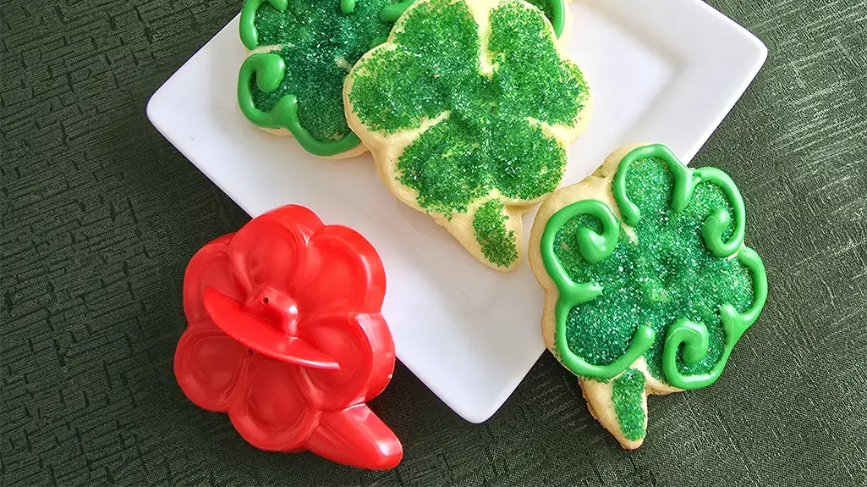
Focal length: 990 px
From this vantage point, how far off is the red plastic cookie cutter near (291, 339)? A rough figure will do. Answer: ~0.29 m
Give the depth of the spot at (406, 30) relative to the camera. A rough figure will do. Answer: ~0.31 m
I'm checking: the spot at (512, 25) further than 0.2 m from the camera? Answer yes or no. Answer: Yes
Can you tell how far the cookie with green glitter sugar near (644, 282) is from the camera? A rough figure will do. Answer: ~0.29 m
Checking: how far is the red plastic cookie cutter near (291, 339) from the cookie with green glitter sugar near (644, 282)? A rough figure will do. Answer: ~0.11 m
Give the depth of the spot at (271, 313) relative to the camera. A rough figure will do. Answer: ~0.29 m
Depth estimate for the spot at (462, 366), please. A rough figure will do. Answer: ~0.31 m
